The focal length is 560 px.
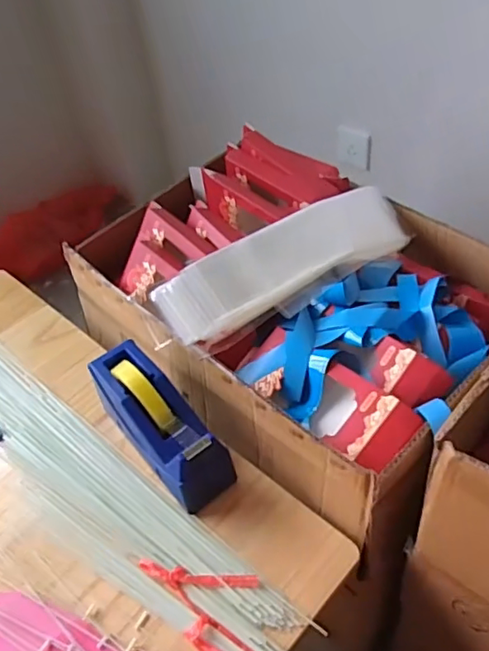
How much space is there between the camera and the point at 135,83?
171.4 cm

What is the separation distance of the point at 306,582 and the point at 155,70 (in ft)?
5.064

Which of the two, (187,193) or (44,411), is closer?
(44,411)

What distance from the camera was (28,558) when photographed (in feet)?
1.988

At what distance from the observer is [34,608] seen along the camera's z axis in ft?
1.869

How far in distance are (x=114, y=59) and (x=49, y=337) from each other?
1.153 metres

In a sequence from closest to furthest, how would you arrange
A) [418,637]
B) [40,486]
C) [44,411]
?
[40,486], [44,411], [418,637]

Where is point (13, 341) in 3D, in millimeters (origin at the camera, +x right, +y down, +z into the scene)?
(-347, 24, 847)

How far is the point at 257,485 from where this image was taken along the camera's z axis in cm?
64.4

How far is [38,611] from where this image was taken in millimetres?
567

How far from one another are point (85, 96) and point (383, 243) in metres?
1.380

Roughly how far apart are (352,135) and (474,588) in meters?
1.059

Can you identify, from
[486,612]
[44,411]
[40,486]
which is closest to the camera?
[486,612]

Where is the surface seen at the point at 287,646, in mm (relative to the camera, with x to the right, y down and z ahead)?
(40, 301, 526)

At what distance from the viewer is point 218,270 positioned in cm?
71.7

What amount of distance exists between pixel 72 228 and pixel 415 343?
1343mm

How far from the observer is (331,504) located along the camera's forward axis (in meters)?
0.604

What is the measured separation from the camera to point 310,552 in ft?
1.916

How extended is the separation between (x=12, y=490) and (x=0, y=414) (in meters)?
0.120

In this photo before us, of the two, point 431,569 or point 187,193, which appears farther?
point 187,193

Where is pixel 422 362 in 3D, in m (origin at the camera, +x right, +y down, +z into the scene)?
(0.197, 0.041, 0.627)

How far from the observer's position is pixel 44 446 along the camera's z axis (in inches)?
27.98
